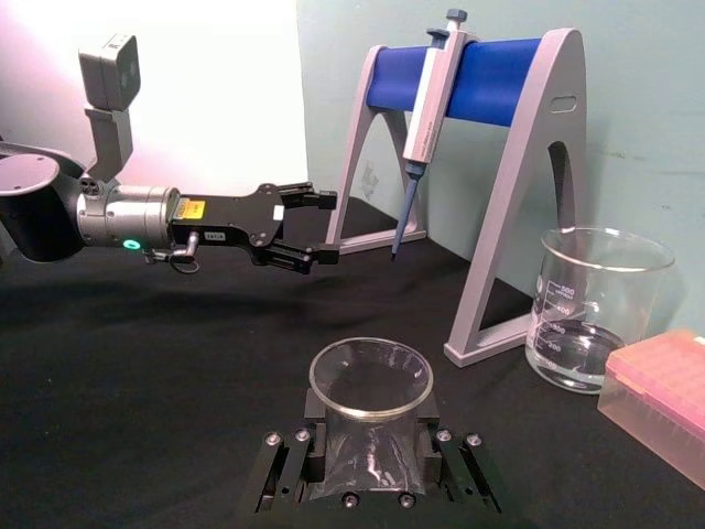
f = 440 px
Prompt: The spot at x=431, y=360 closer than 94cm to the lens?
Response: yep

Prompt: Give me the depth of the spot at x=617, y=209. Report lengths in cm.
Response: Maybe 39.5cm.

Prompt: Tell me how far into the scene the spot at x=147, y=428 sits, measured from the camera. Report lengths in cm.
Response: Close to 33.0cm.

Prompt: Please tell me the depth of the spot at x=389, y=51 as seen from the camera. Report lengths in cm.
Response: Maybe 51.8cm.

Prompt: How much depth separates the spot at x=279, y=244 from the spot at x=195, y=89? Report lengths in cm.
Response: Around 63.1cm deeper.

Prompt: Is the camera more than 80cm away from the spot at x=479, y=212?
Response: nope

